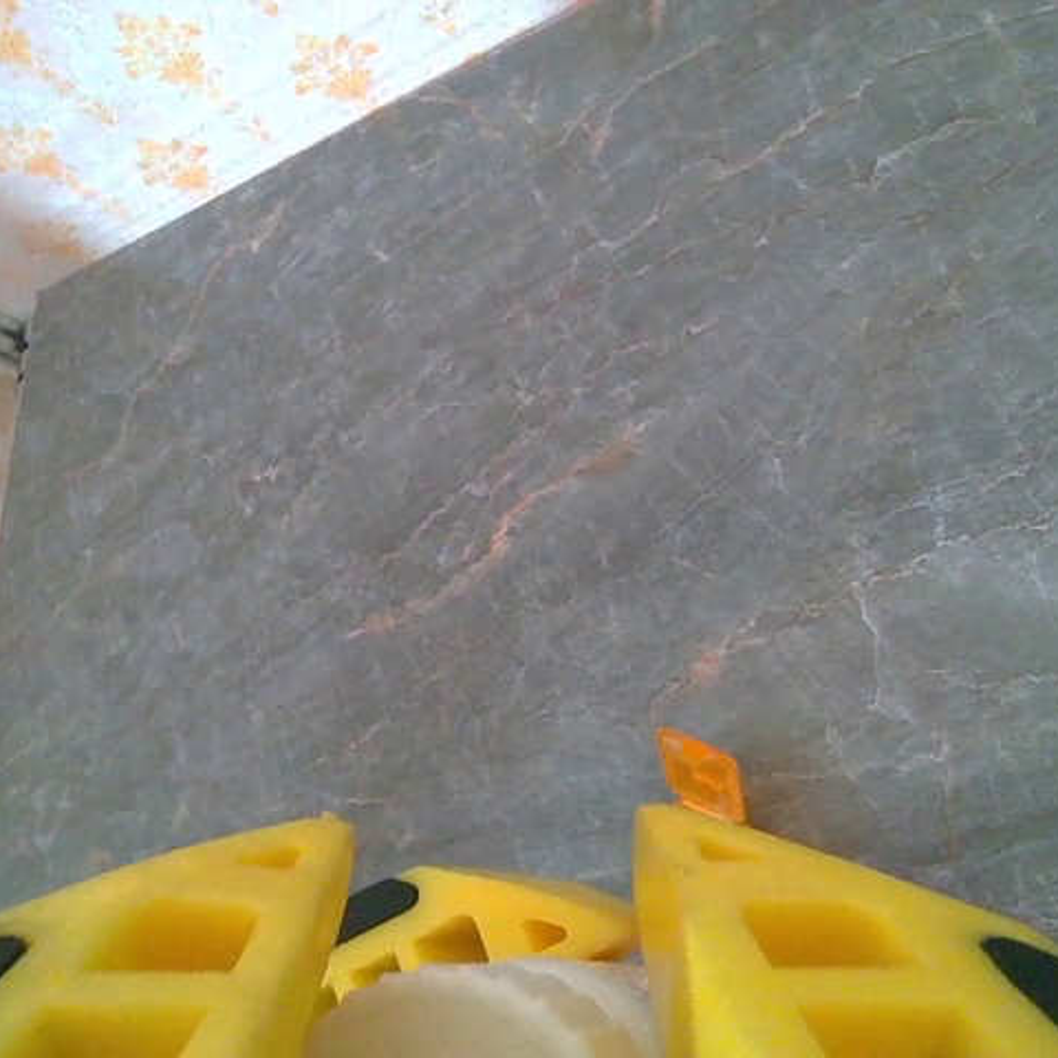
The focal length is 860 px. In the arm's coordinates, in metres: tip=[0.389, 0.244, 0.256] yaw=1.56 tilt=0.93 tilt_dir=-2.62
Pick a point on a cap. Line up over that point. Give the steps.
Cap: pixel (468, 1019)
Where the gripper would land: (910, 812)
Offset right in the image ≈ 0.002 m
Offset up in the image ≈ -0.015 m
Image right, in the arm's axes = (cos(yaw), sin(yaw)) = (cos(1.56), sin(1.56)) = (0.011, 1.000)
Image up, in the arm's axes = (-sin(yaw), cos(yaw)) = (-1.000, 0.011)
Move = offset right × image right + offset up × image up = 0.002 × (0.011, 1.000) + (-0.015) × (-1.000, 0.011) = (0.015, 0.002) m
Target = tip + move = (0.389, 0.244) + (0.015, 0.002) = (0.404, 0.246) m
Distance to move = √(0.015² + 0.002²) = 0.015 m
Lined up before moving (within 0.02 m)? 0.015 < 0.02, so yes
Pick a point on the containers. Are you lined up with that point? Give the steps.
Containers: pixel (697, 772)
Where the gripper would land: (910, 812)
Offset right in the image ≈ -0.055 m
Offset up in the image ≈ 0.013 m
Image right, in the arm's axes = (cos(yaw), sin(yaw)) = (cos(1.56), sin(1.56)) = (0.011, 1.000)
Image up, in the arm's axes = (-sin(yaw), cos(yaw)) = (-1.000, 0.011)
Move = offset right × image right + offset up × image up = -0.055 × (0.011, 1.000) + 0.013 × (-1.000, 0.011) = (-0.014, -0.055) m
Target = tip + move = (0.389, 0.244) + (-0.014, -0.055) = (0.375, 0.189) m
Distance to move = √((-0.014)² + (-0.055)²) = 0.057 m
Lined up (within 0.02 m)? 0.057 ≥ 0.02, so no
